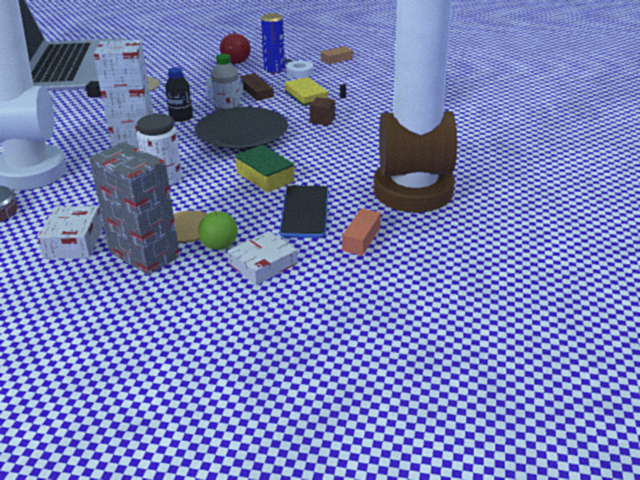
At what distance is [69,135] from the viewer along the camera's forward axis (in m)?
1.528

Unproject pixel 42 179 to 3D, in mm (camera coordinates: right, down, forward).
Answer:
(-509, -111, 1342)

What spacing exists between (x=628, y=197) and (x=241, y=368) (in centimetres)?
77.1

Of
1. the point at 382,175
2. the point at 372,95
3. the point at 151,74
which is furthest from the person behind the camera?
the point at 151,74

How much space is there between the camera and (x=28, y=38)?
73.05 inches

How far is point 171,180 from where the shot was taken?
4.393 feet

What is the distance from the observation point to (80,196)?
4.344 ft

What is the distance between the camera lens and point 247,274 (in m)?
1.110

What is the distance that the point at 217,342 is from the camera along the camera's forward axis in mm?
1000

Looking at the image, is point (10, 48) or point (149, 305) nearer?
point (149, 305)

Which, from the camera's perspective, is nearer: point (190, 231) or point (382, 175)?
point (190, 231)

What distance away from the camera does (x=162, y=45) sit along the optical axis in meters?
1.966

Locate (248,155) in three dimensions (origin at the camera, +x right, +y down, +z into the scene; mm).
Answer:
(-133, -157, 1362)

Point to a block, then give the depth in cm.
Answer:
(361, 231), 116.4 cm

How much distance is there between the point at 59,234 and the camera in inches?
45.14

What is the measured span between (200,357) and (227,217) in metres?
0.265

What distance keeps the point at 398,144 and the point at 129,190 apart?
0.442 meters

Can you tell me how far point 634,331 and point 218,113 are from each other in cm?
94.3
